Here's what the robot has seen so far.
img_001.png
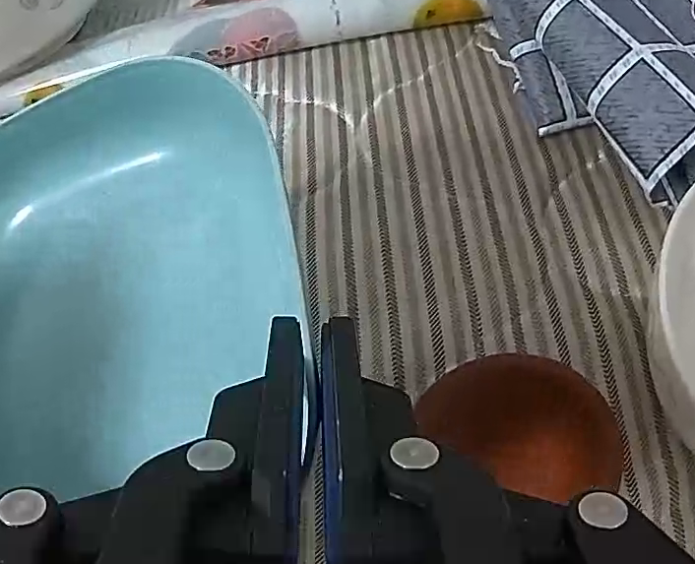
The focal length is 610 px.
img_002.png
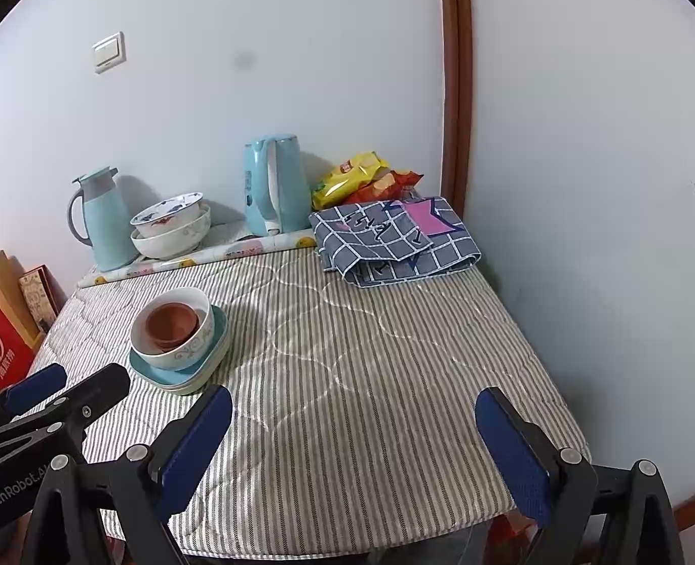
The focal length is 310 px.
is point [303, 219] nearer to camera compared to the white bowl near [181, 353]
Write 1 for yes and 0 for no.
0
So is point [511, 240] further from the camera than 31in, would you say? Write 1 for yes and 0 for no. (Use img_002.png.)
0
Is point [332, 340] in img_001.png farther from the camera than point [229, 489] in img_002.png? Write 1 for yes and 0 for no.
0
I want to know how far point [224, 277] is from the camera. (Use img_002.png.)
around 21.3in
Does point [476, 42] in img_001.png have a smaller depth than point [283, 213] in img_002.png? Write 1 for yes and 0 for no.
1
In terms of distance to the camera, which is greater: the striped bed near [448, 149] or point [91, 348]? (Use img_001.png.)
the striped bed near [448, 149]
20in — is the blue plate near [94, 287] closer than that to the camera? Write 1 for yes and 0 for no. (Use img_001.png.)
1
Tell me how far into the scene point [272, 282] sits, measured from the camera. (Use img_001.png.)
around 5.8in
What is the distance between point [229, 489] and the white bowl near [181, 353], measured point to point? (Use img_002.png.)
around 6.3in
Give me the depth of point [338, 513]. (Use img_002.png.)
around 9.1in
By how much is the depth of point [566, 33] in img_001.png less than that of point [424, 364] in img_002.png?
5.4in
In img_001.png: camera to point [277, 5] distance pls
around 12.0in
